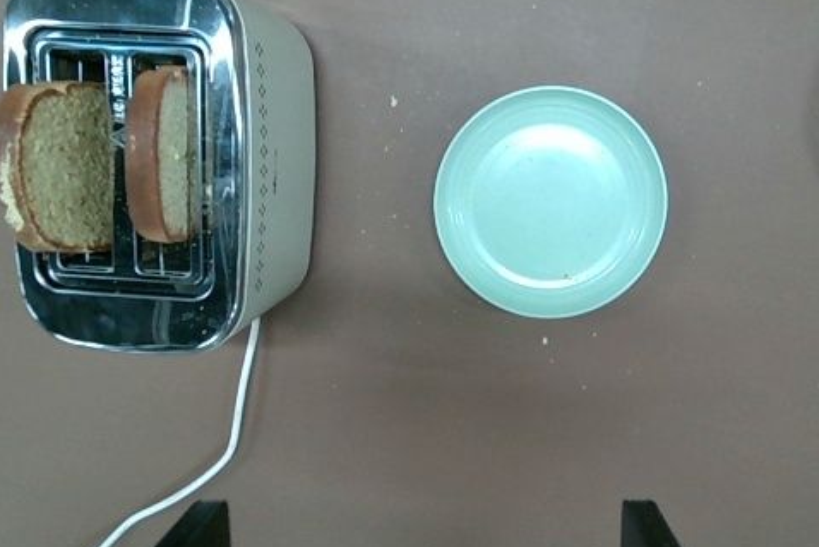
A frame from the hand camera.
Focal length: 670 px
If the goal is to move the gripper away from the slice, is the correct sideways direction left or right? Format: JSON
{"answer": "right"}
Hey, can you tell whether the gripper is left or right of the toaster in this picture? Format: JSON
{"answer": "right"}
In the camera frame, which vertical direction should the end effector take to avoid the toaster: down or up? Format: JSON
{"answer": "down"}
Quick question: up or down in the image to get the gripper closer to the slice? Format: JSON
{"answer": "up"}
